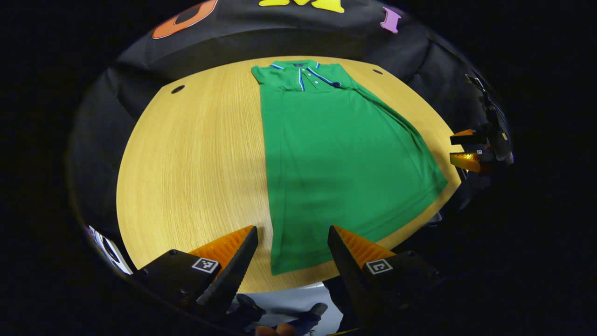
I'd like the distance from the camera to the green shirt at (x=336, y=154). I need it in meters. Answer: 0.211 m
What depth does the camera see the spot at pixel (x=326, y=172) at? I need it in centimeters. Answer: 19.6 cm
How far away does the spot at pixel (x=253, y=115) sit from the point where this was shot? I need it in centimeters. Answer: 23.9 cm
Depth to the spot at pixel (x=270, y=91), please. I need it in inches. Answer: 10.8 in
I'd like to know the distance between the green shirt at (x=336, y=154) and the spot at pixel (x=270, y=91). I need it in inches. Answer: 8.3 in
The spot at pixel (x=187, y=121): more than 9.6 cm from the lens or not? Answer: yes
